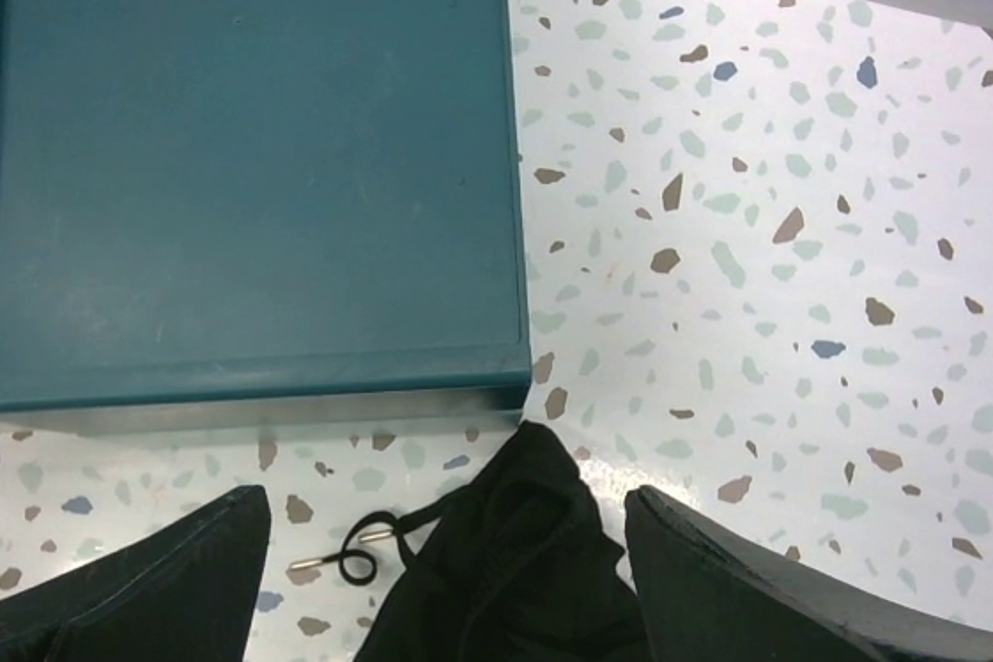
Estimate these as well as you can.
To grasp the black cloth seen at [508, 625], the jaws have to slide right.
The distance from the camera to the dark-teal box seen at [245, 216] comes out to 28.1 centimetres.
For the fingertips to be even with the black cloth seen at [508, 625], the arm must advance 6.9 centimetres.
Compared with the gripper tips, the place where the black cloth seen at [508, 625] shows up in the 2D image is lower.
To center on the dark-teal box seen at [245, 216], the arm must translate left.
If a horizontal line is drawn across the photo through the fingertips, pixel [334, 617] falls below it.
